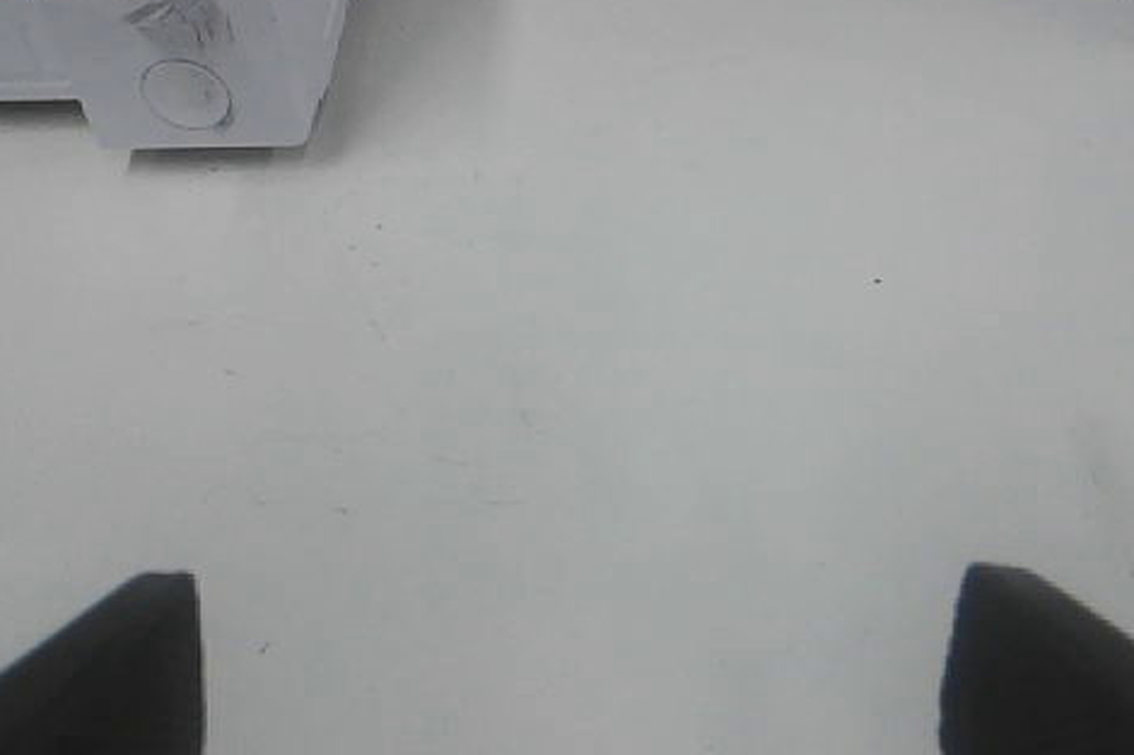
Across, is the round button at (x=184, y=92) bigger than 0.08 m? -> no
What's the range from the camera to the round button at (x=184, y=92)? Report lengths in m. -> That's 0.503 m.
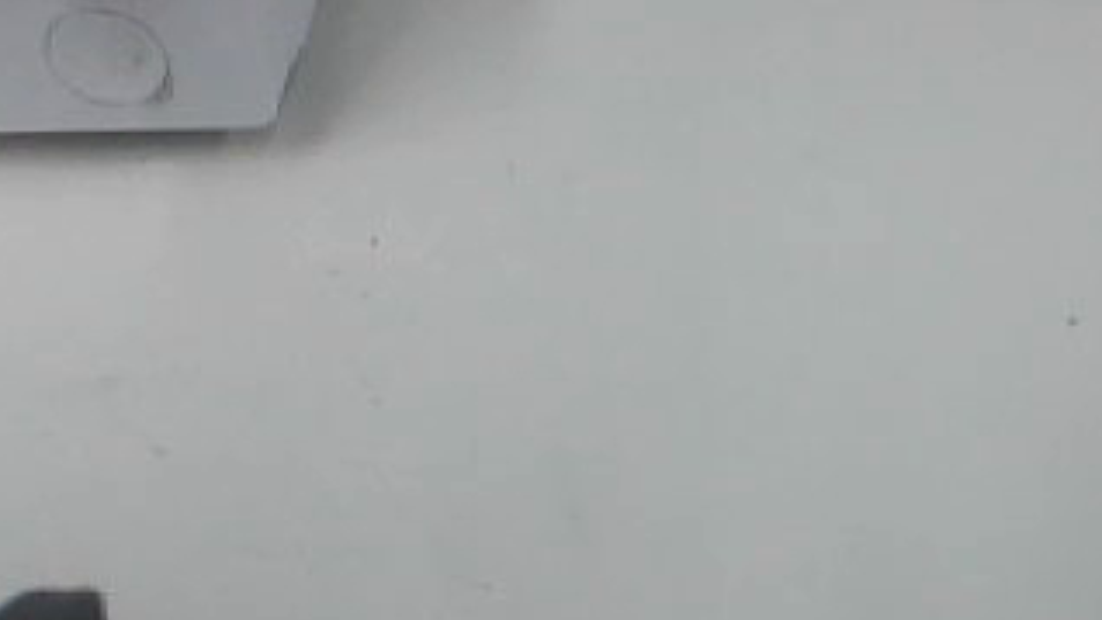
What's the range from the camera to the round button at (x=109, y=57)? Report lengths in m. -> That's 0.519 m.
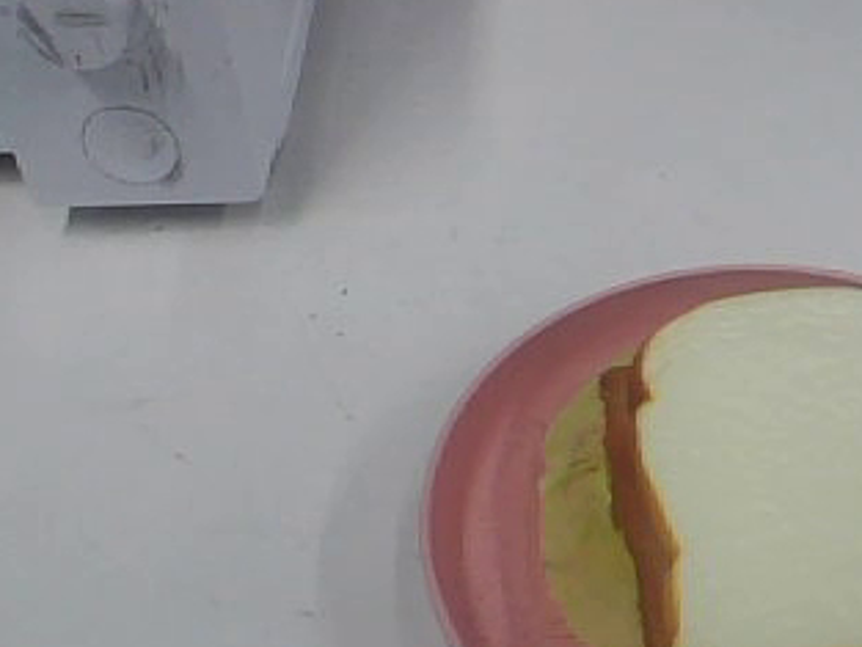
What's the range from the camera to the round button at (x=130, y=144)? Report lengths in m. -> That's 0.510 m.
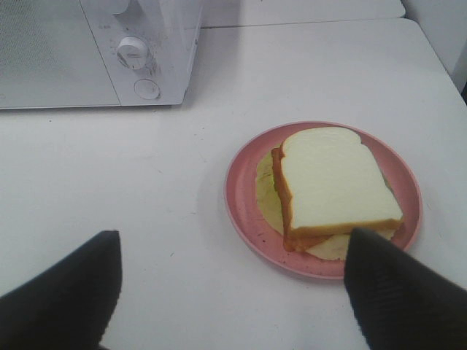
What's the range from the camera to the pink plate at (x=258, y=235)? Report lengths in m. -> That's 0.395 m.
